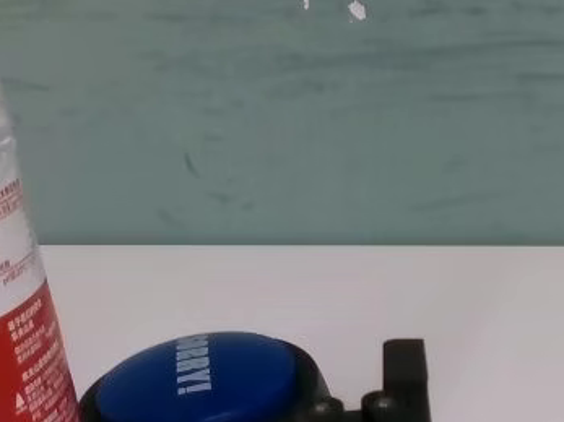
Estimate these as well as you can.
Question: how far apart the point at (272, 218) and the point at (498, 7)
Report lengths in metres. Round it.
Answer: 0.17 m

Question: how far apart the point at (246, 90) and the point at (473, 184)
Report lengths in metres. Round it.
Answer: 0.13 m

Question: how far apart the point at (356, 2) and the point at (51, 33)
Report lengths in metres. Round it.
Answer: 0.18 m

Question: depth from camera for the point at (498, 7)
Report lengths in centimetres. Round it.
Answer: 46 cm

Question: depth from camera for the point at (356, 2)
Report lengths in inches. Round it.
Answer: 19 in

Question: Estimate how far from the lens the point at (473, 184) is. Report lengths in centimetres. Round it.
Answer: 49 cm

